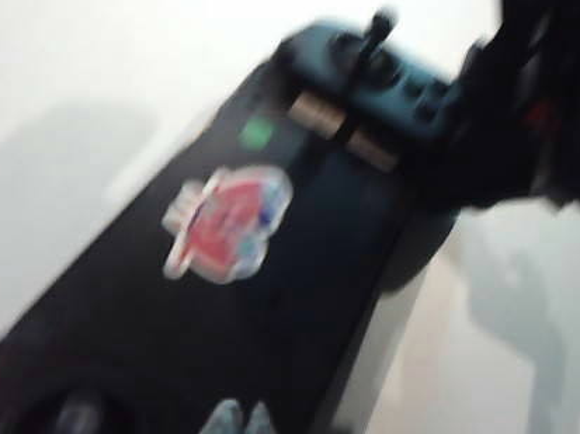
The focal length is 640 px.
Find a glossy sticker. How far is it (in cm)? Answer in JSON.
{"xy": [222, 221], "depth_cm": 20.5}
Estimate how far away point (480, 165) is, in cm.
21.2
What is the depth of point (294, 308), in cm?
19.4
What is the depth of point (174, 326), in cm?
17.8
